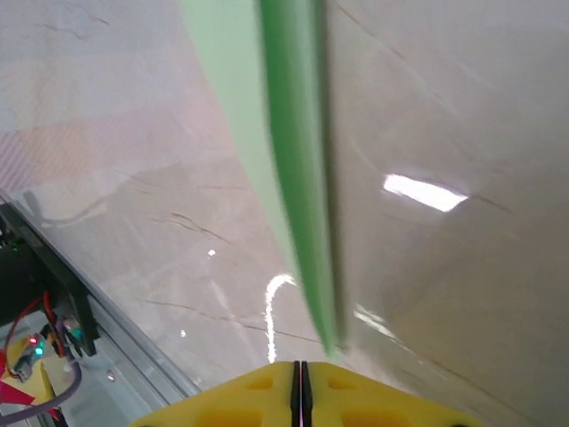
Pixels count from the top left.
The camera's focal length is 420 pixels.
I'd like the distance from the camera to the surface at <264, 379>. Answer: Close to 3.1 inches.
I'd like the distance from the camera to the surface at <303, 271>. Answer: Close to 4.2 inches.
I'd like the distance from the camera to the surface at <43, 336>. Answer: Close to 14.7 inches.
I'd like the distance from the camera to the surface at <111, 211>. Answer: Close to 7.8 inches.
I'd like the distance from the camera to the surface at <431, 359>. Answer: Close to 3.3 inches.
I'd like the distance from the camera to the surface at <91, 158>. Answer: Close to 7.6 inches.
